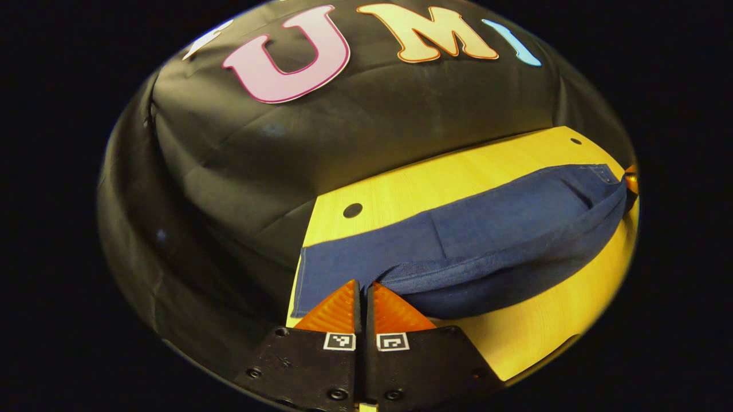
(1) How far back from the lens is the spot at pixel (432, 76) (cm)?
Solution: 26.1 centimetres
